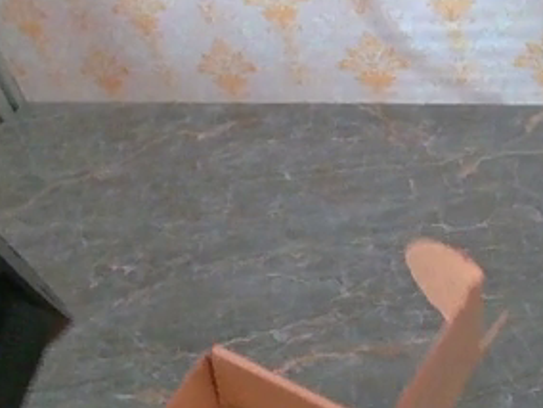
**Depth reading at the point at (285,129) (inches)?**
around 24.9 inches

**Work out how far the point at (173,340) is from the camera's viewpoint. (Unit: inches)**
around 18.5 inches

**Verify: the point at (0,27) has smaller depth from the camera than the point at (134,349). (Y/N)**
N

**Relative to the camera, is the point at (119,345) nearer than the point at (484,405)? (Y/N)**
N

**Camera distance of the point at (438,2) (inches)?**
around 21.4 inches

